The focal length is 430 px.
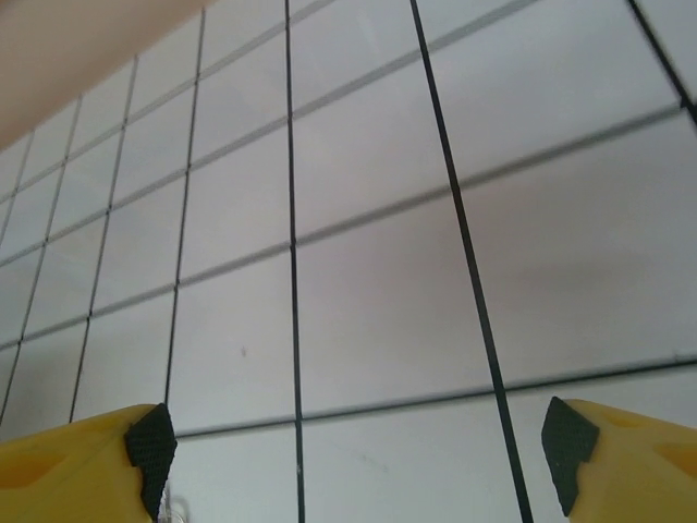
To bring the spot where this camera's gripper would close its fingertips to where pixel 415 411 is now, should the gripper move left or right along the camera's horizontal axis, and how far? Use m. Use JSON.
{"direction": "right", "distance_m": 0.027}

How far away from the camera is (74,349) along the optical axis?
1.100 ft

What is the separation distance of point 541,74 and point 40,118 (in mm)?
600

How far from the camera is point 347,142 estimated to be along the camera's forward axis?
0.869ft

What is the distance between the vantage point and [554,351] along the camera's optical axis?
0.557ft

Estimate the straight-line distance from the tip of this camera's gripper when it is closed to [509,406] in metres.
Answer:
0.102

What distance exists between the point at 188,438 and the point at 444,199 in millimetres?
196

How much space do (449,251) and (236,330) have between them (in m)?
0.134

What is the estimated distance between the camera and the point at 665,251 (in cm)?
16.2

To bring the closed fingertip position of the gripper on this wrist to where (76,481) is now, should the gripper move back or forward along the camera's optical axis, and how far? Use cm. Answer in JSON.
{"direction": "back", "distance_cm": 3.0}

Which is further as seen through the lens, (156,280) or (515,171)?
(156,280)

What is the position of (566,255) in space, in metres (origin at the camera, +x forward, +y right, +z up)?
(0.180, 0.092, 0.004)

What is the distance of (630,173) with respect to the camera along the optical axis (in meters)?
0.178

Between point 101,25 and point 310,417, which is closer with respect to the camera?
point 310,417

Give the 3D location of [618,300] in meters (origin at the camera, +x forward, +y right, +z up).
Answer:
(0.165, 0.104, -0.013)

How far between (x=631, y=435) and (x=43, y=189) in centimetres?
56.6

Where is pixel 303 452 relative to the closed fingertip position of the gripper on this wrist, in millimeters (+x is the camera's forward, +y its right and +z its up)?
(115, -24, -56)

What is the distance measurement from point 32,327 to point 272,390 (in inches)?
11.17

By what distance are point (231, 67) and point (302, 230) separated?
194 mm

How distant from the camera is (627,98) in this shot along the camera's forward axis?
0.621 ft

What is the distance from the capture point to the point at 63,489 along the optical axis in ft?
0.199

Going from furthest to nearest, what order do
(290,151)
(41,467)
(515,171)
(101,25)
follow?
(101,25) → (290,151) → (515,171) → (41,467)

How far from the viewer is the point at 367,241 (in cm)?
23.2

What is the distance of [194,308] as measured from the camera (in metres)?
0.282

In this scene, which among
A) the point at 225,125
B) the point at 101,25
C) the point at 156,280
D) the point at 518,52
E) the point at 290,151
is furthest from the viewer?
the point at 101,25

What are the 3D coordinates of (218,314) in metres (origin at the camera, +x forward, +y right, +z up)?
(0.269, -0.081, -0.030)

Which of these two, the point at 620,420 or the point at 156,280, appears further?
the point at 156,280
